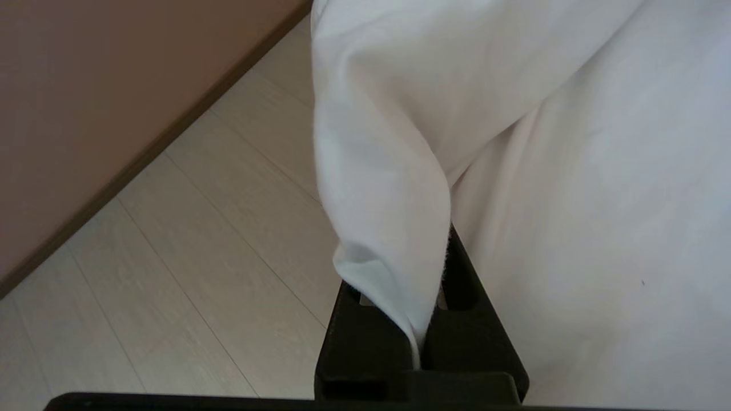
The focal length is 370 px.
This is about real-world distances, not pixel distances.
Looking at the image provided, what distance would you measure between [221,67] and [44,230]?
0.695 m

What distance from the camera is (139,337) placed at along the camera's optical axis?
37.76 inches

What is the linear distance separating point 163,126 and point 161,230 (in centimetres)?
32.4

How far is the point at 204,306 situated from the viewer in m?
0.920

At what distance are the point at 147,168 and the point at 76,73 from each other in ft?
1.086

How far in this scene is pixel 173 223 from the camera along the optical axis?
1.047m

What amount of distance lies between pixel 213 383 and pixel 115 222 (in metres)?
0.618

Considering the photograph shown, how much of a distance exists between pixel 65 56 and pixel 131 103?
0.589ft

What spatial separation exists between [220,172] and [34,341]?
0.711 metres

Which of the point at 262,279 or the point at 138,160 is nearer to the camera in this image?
the point at 262,279

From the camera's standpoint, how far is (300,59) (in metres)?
1.116

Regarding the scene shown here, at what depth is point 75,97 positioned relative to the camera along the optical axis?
0.928 metres

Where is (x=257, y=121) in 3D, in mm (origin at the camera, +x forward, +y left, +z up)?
(1086, 314, 260)

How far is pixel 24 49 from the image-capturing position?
2.672 feet

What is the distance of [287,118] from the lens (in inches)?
41.52

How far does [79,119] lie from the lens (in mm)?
962

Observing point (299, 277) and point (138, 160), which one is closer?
point (299, 277)

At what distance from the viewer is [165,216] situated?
1.067 metres

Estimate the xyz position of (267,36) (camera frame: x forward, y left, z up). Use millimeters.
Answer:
(1185, 312, 558)

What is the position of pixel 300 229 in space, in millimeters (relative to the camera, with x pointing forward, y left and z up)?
(914, 160, -44)

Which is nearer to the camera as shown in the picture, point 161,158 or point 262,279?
point 262,279
